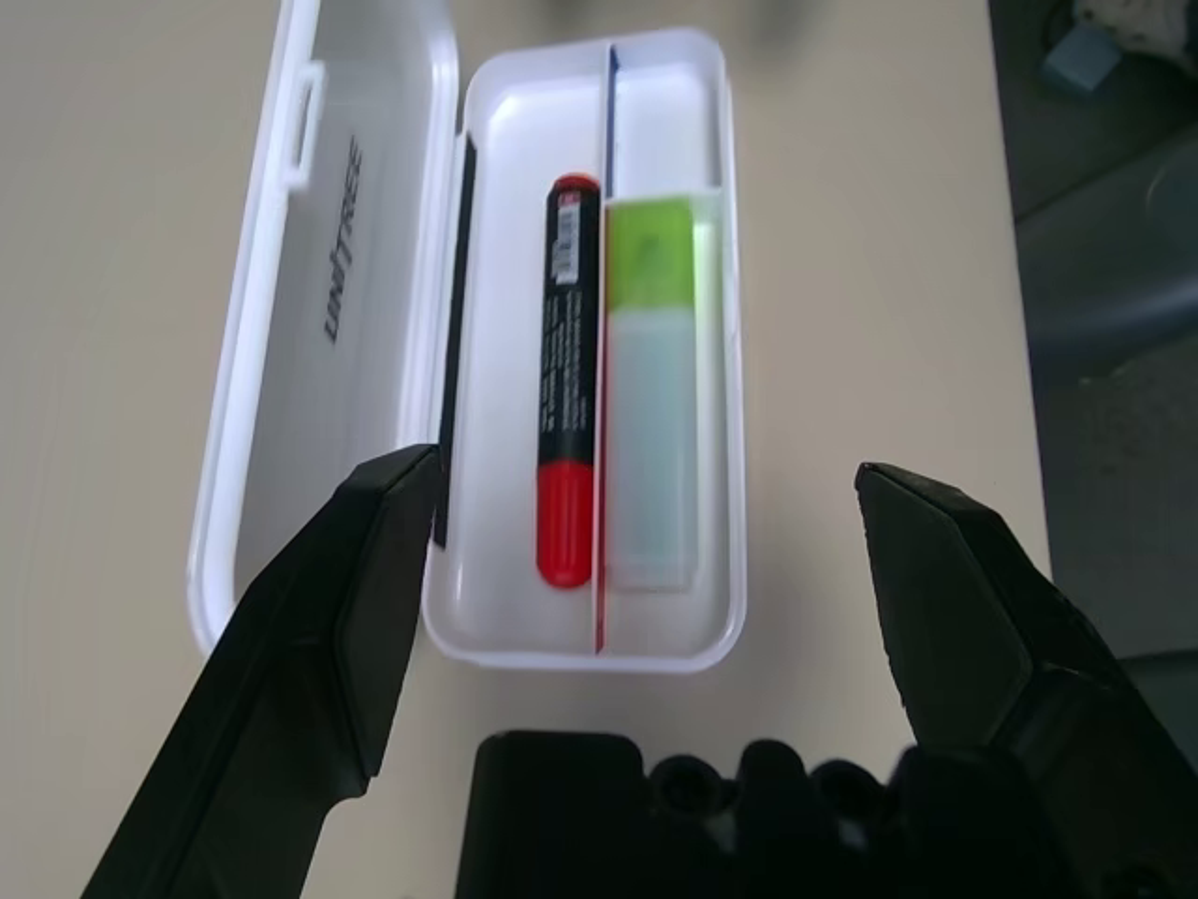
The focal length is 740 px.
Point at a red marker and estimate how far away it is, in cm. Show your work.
Pixel: (564, 373)
Edge pixels: (563, 589), (572, 177)
Span in pixels = √((572 - 563)² + (589 - 177)²) = 412 px
Real span ≈ 12.6 cm
Depth = focal length · real span / span in pixels = 740 · 12.6 / 412 = 22.6 cm
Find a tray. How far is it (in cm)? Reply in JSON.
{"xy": [672, 113], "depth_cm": 24.5}
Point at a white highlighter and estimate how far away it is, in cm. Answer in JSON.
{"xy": [656, 450], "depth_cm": 21.1}
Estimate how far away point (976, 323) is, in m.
0.207
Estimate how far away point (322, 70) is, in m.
0.146
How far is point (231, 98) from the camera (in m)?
0.295
